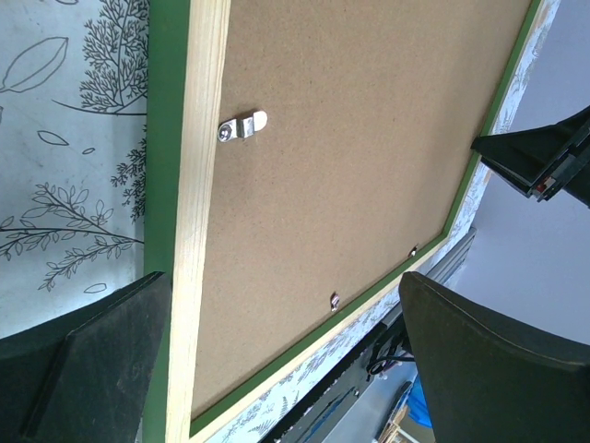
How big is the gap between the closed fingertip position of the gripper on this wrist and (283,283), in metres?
0.096

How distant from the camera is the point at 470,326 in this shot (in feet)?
0.301

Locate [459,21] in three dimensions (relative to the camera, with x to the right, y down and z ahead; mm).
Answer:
(120, -145, 288)

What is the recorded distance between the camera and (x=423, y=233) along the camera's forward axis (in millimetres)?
459

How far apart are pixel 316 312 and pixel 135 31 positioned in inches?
9.23

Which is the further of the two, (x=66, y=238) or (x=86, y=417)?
(x=66, y=238)

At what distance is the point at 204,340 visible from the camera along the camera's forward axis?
199 mm

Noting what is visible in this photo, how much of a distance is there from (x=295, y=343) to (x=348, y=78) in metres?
0.193

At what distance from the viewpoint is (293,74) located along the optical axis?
6.71 inches

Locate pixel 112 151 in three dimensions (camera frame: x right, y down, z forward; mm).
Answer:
(-60, -23, 130)

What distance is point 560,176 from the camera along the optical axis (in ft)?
1.327

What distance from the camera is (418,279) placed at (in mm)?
132

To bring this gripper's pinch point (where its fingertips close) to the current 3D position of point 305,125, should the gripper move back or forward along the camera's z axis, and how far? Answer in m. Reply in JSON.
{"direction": "forward", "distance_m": 0.045}

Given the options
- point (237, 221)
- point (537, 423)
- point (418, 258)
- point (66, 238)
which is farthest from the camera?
point (418, 258)

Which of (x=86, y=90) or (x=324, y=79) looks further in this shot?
(x=324, y=79)

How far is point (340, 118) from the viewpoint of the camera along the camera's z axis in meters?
0.216

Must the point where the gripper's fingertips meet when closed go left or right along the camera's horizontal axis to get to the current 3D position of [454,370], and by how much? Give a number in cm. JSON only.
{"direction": "right", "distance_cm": 4.4}

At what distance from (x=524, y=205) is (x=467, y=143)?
1.234ft

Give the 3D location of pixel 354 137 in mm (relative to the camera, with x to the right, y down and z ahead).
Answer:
(35, -50, 237)

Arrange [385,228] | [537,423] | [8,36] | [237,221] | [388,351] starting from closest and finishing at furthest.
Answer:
[537,423] < [8,36] < [237,221] < [385,228] < [388,351]

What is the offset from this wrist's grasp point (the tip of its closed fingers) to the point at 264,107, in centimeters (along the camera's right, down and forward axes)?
(-1.0, -6.8, 1.6)

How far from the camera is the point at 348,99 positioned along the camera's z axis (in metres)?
0.213

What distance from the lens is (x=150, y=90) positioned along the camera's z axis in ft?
0.424

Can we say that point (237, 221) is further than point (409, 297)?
Yes

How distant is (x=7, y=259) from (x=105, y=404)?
5.7 centimetres

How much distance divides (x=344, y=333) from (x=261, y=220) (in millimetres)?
248

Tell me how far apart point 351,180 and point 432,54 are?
10.7 centimetres
